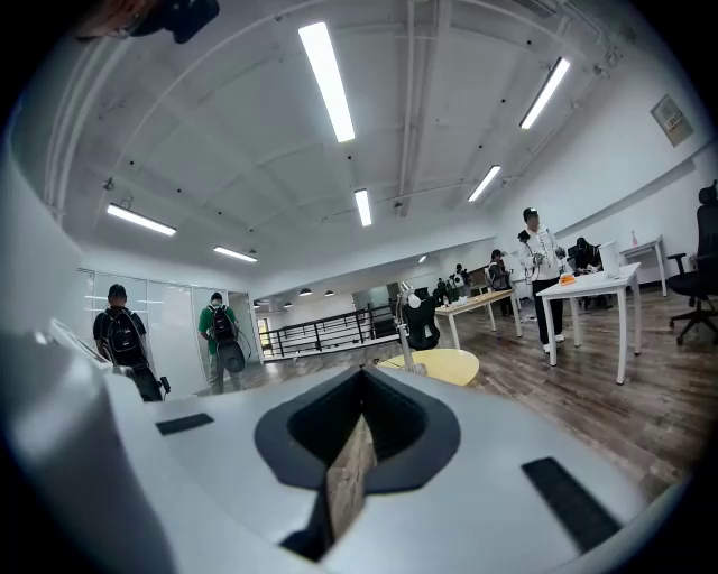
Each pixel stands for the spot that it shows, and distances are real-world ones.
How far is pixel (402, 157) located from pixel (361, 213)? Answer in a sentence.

A straight line from pixel (402, 157) to pixel (361, 213) would be 1.36m long.

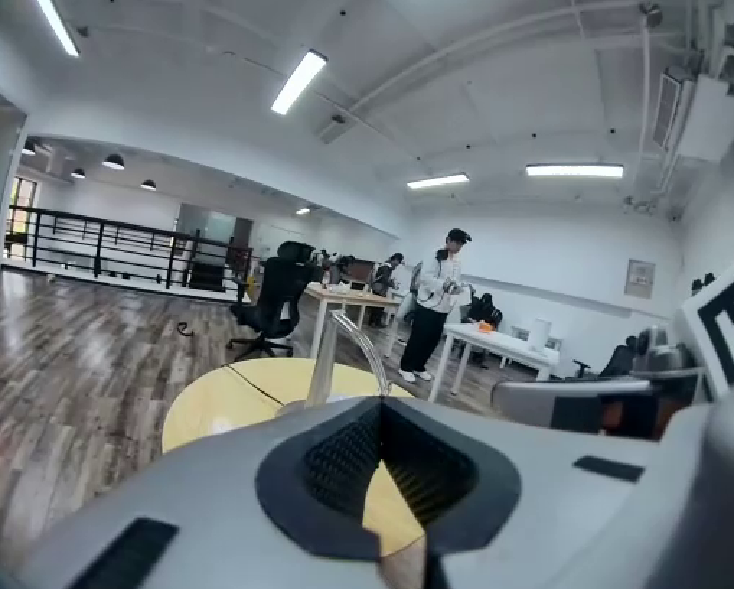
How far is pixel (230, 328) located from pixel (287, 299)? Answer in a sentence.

A straight line from pixel (230, 328) to pixel (287, 299) would be 1.23m long.

